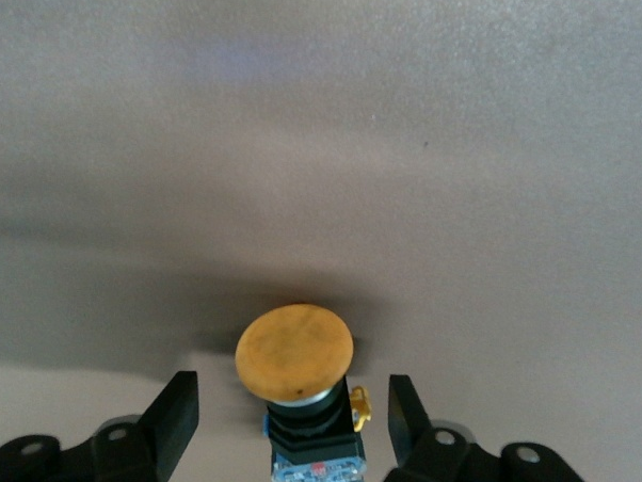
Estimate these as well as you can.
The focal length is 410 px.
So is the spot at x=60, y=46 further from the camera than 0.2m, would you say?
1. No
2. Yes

1

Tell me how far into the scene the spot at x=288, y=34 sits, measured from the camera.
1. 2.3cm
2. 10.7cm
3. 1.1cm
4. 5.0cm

2

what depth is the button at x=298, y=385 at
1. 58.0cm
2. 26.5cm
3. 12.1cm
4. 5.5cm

3

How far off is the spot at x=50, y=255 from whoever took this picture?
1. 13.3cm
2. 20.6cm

1

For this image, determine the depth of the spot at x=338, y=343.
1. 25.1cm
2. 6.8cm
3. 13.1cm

3

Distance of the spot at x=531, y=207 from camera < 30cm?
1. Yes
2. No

1

